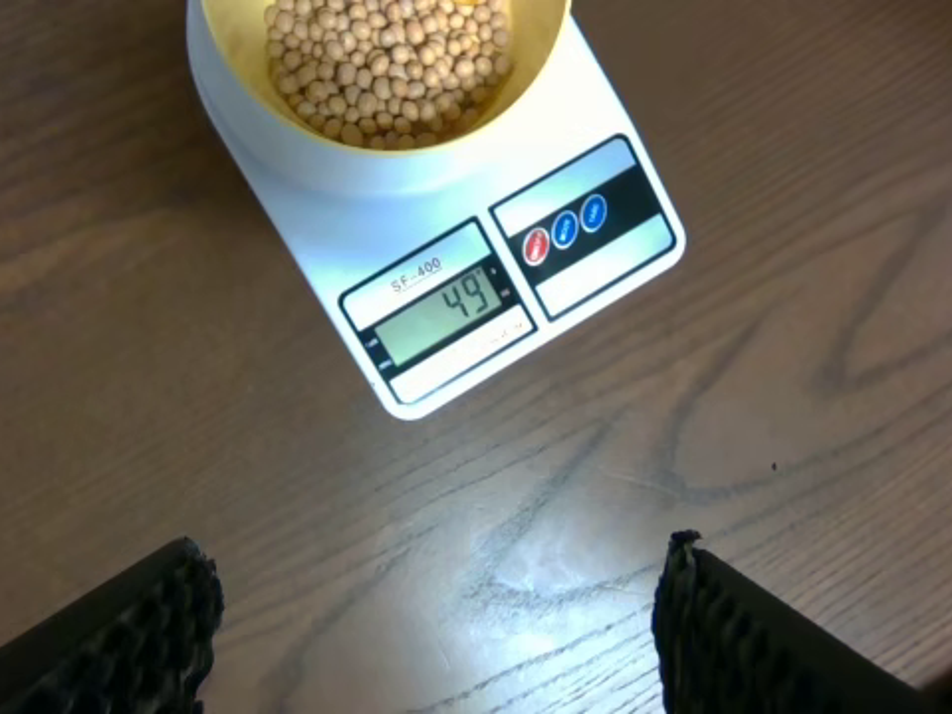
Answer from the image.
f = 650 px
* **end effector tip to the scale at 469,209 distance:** 7.7 inches
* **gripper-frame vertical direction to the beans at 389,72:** up
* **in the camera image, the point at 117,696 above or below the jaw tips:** below
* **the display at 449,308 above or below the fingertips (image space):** above
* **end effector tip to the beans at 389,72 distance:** 7.7 inches
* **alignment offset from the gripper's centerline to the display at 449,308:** right by 0.1 inches, down by 1.1 inches
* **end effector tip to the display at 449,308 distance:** 7.3 inches
